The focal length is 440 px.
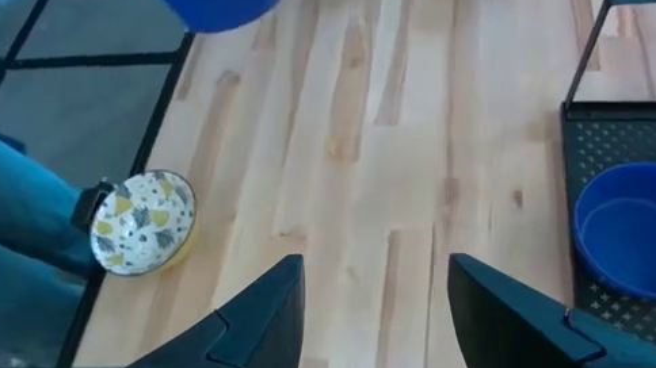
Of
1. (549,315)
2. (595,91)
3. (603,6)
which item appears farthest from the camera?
(595,91)

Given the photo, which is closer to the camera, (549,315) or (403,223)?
(549,315)

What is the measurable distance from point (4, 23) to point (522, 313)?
305.9 centimetres

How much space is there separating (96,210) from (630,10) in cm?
66.1

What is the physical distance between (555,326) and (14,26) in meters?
2.999

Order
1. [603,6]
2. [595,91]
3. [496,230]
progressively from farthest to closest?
[595,91], [496,230], [603,6]

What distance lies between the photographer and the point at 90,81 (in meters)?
2.030

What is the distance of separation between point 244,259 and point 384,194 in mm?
166

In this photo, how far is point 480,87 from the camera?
1.693 ft

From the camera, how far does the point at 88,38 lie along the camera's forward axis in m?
2.189

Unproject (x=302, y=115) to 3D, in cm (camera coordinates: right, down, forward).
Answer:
(-3.0, -8.4, 55.4)

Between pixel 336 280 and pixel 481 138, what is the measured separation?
8.75 inches

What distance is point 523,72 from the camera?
1.681 feet

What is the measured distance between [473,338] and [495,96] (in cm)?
46.6

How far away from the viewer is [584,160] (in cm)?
44.1

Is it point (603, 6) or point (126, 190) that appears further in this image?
point (126, 190)

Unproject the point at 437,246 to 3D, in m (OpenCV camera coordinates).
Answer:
(0.109, 0.063, 0.436)

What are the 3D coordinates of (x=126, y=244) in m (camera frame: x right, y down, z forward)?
(-0.220, 0.066, 0.489)

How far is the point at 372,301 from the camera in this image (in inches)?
16.69

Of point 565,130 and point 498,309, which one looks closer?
point 498,309

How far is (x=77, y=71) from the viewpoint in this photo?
2091 millimetres

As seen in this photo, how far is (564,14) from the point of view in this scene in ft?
1.773

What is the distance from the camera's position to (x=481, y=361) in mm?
86
